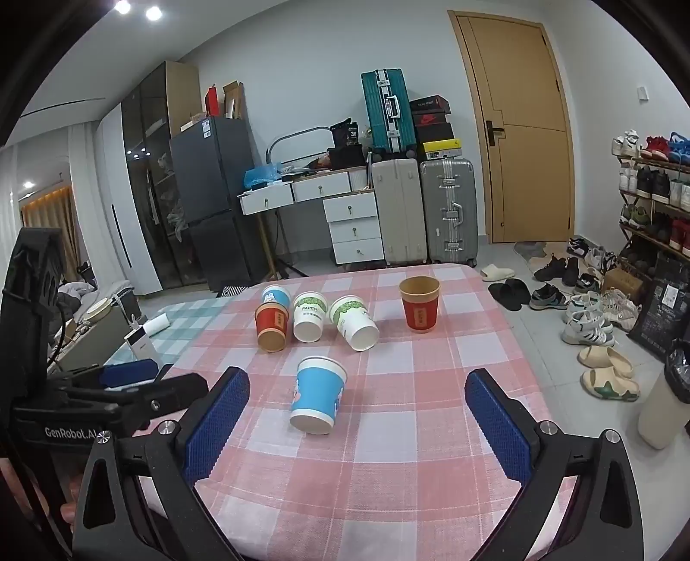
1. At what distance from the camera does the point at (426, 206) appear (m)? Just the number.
1.62
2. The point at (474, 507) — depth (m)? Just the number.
0.19
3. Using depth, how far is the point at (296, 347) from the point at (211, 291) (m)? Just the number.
2.09
